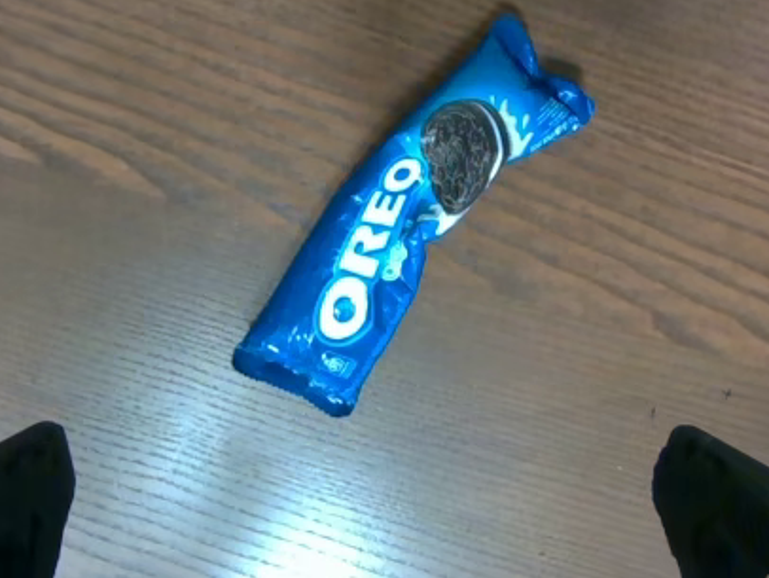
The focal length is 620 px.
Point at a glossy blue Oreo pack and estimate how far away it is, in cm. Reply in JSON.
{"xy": [404, 222], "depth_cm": 26.6}
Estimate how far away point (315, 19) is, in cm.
28.8
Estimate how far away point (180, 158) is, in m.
0.291
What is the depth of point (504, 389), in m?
0.301
